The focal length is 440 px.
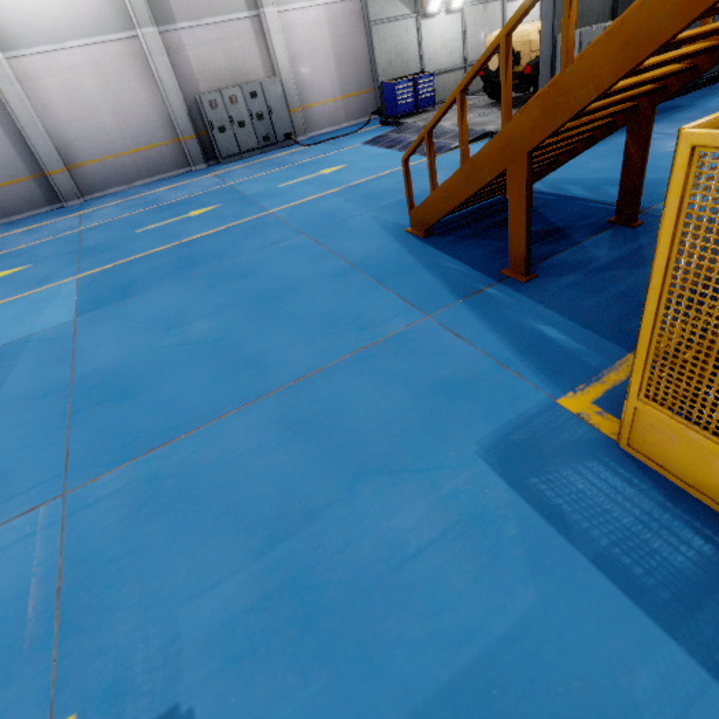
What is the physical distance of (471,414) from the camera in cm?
386

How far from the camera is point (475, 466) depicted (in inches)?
135

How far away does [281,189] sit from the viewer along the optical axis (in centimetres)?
1110

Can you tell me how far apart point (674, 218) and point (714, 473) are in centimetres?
165

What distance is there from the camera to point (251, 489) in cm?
372

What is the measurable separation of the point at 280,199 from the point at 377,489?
28.7 ft

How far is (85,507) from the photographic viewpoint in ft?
13.0

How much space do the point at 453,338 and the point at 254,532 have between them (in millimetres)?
2730

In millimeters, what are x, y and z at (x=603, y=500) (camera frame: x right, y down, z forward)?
(1684, 961, 3002)

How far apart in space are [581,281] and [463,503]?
3.39 m

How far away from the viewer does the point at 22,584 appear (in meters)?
3.48

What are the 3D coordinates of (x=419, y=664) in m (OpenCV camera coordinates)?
(0.34, 1.68, 2.52)

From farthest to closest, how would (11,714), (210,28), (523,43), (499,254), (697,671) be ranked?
(210,28), (523,43), (499,254), (11,714), (697,671)

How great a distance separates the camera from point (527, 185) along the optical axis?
4.71 meters

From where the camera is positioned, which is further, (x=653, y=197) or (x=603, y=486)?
(x=653, y=197)

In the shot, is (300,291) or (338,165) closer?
(300,291)

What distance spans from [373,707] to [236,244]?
25.2ft

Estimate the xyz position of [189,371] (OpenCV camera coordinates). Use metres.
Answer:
(-1.98, 0.12, 5.28)

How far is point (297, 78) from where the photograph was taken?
1550 centimetres

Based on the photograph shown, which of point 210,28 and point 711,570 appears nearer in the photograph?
point 711,570

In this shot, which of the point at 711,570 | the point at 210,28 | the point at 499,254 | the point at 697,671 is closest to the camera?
the point at 697,671

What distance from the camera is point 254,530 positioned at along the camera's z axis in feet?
11.2

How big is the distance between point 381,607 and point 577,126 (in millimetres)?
5312
